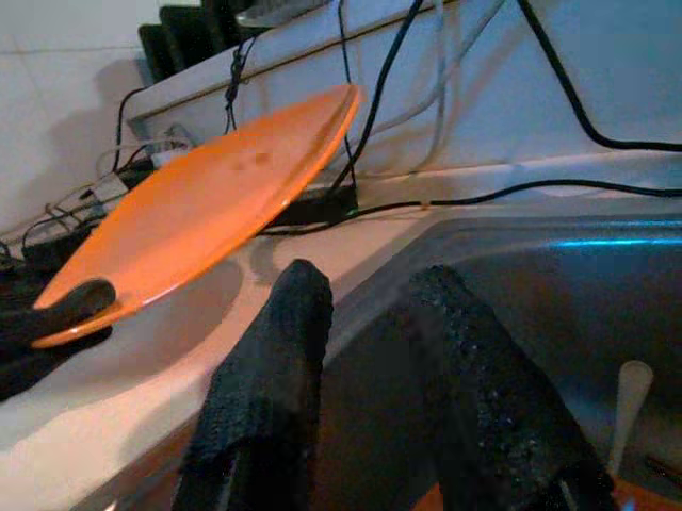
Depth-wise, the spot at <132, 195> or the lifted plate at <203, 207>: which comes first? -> lifted plate at <203, 207>
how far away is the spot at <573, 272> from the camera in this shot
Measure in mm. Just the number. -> 330
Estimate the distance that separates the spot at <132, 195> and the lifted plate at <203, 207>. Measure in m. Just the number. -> 0.145
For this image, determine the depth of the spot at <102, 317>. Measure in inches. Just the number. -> 8.4
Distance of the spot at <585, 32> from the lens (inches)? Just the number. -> 13.4
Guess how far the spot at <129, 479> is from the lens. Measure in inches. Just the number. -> 7.8
